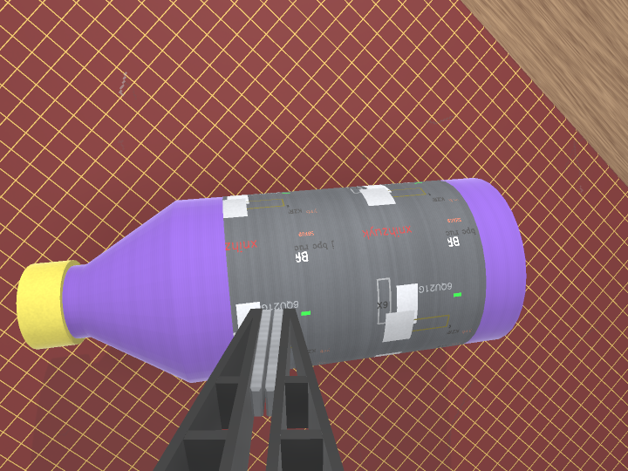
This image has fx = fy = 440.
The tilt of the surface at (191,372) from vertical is 49 deg.
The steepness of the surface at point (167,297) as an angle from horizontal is 33 deg.
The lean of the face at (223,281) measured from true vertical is 76 deg.
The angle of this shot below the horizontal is 78 deg.
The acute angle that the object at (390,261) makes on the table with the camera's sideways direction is 4 deg.
